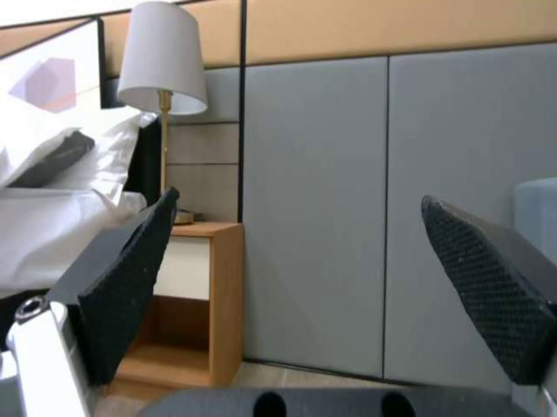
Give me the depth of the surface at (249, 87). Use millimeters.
Depth: 1130 millimeters.
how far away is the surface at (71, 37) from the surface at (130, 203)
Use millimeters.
It's about 689 millimeters.
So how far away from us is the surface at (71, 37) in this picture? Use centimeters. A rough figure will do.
It's 125 centimeters away.
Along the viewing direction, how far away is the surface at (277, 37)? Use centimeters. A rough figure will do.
The depth is 111 centimeters.
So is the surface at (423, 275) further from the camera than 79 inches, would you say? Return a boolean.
False
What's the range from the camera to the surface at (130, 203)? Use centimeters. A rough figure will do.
106 centimeters from the camera.
